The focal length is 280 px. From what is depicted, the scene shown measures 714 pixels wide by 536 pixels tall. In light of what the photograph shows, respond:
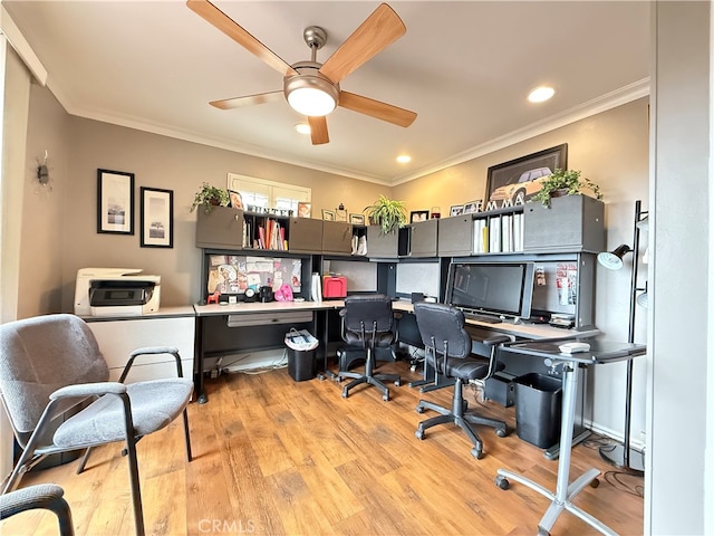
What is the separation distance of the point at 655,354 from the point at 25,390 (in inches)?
98.2

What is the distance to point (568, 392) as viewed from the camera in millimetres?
1340

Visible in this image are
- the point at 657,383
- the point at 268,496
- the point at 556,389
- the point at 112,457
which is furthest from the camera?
the point at 556,389

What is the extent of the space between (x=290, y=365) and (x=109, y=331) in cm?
157

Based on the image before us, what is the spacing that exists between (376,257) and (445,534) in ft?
8.98

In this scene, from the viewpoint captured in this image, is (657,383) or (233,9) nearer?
(657,383)

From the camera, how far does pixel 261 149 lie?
330 centimetres

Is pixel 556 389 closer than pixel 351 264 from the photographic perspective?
Yes

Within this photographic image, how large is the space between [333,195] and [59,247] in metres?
2.76

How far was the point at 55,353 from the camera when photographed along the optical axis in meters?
1.44

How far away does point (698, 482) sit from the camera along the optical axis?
868 millimetres

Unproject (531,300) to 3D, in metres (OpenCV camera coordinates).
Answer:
(1.52, 0.29, 2.46)

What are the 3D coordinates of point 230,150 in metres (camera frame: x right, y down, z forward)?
(-1.43, -1.33, 3.19)

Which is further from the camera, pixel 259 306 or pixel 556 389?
pixel 259 306

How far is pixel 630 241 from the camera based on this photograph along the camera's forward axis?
2094 millimetres

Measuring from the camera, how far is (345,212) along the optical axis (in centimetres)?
396

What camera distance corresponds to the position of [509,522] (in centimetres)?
132

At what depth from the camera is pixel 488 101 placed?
89.7 inches

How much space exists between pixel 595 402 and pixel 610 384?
19 cm

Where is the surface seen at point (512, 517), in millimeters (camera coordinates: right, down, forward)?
(740, 1185, 1342)

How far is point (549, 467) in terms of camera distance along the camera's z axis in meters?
1.70

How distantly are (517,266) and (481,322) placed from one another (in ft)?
2.08

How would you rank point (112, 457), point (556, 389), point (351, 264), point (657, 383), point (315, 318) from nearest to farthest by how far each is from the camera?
point (657, 383) < point (112, 457) < point (556, 389) < point (315, 318) < point (351, 264)
